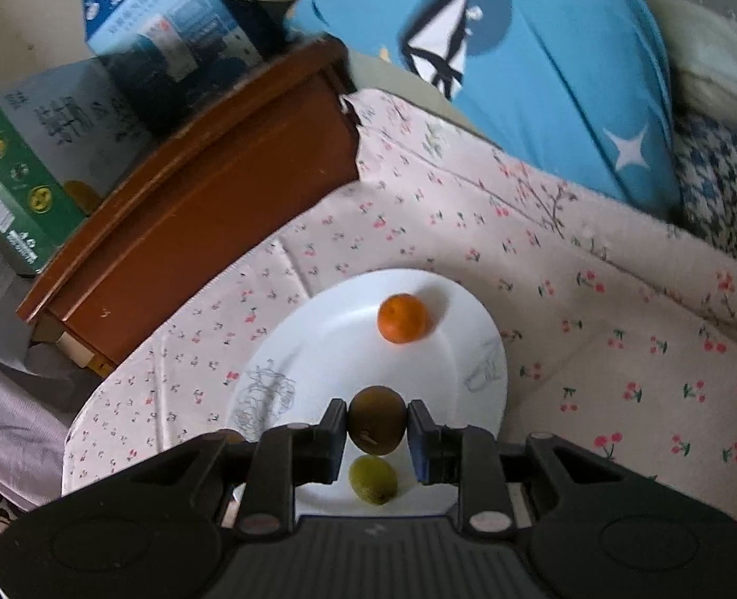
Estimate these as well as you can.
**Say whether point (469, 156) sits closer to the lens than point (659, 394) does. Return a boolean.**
False

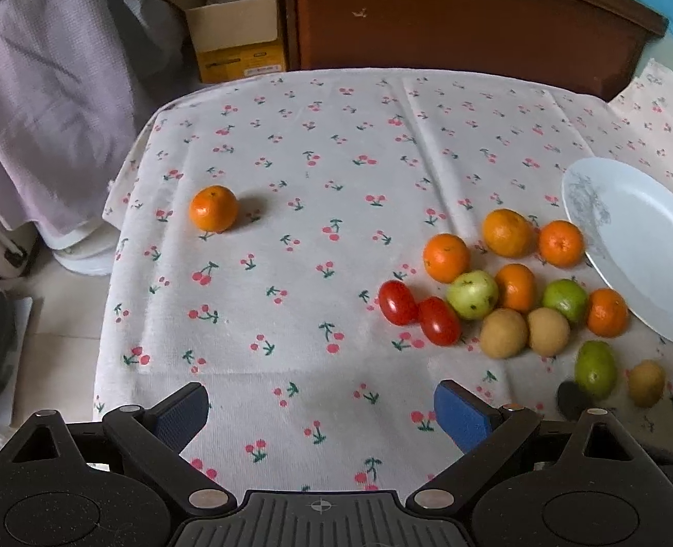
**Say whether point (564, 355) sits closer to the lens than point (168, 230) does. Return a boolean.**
True

